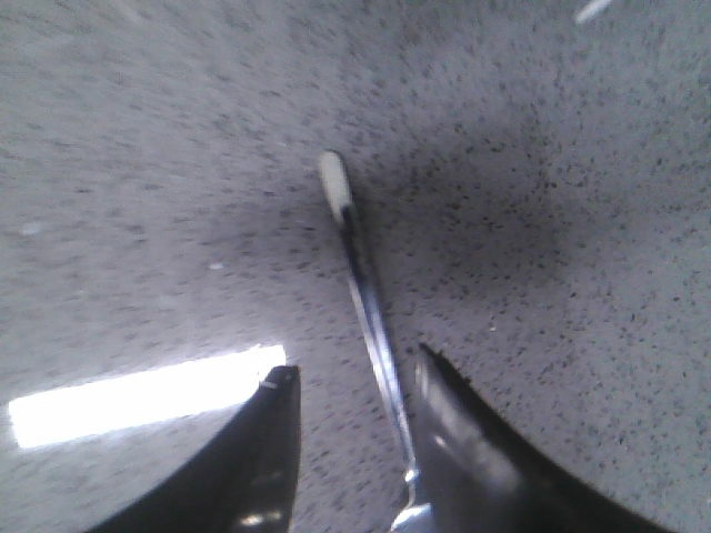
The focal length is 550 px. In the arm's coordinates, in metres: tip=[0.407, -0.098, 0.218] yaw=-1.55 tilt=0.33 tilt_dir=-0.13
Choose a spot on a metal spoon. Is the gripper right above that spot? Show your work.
Metal spoon: at (334, 172)
Where the gripper would land: (350, 324)
Error right in the picture: about -0.005 m
Error up in the picture: about 0.062 m
Picture right, in the arm's axes = (cos(yaw), sin(yaw)) = (cos(-1.55), sin(-1.55)) = (0.021, -1.000)
Picture up, in the arm's axes = (-sin(yaw), cos(yaw)) = (1.000, 0.021)
Move = error right * picture right + error up * picture up = -0.005 * (0.021, -1.000) + 0.062 * (1.000, 0.021) = (0.062, 0.006) m
Goal = tip + move = (0.407, -0.098) + (0.062, 0.006) = (0.469, -0.092) m
Distance to move = sqrt(0.062^2 + 0.006^2) = 0.062 m
Lined up (within 0.02 m)? 0.062 >= 0.02, so no
